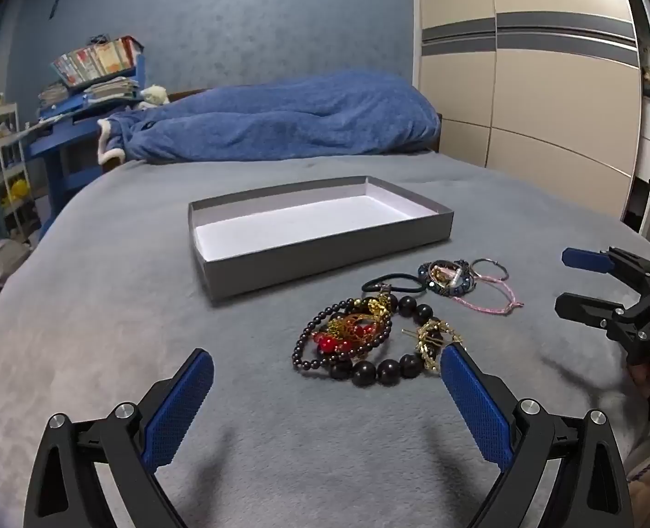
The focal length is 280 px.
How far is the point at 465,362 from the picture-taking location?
90 millimetres

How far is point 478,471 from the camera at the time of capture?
0.316 feet

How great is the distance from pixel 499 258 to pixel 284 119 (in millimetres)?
948

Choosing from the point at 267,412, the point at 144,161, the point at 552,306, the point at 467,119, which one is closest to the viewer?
the point at 267,412

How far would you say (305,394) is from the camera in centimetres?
14.9

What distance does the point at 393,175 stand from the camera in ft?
2.244

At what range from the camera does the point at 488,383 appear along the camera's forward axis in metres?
0.075

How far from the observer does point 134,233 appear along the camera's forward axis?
353mm

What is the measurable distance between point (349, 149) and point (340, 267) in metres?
0.882

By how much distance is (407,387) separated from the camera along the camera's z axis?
5.96 inches

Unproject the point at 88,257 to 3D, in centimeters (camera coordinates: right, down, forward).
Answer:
(-31.9, -1.2, 28.3)

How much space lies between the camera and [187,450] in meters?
0.111

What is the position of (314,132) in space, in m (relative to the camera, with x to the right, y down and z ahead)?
(-0.041, -0.510, 1.012)

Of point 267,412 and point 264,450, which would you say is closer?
point 264,450

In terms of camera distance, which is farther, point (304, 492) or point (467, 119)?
point (467, 119)

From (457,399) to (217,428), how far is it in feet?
0.391

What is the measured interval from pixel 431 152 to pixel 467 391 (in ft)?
3.998

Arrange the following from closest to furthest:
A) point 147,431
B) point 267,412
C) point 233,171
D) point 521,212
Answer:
point 147,431 → point 267,412 → point 521,212 → point 233,171

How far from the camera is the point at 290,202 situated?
1.373ft

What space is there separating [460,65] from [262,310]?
2002mm

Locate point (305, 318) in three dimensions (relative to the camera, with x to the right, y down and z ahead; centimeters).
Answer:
(-1.5, 4.1, 21.1)

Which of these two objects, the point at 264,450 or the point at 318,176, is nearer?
the point at 264,450

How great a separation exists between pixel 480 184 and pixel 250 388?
29.69 inches
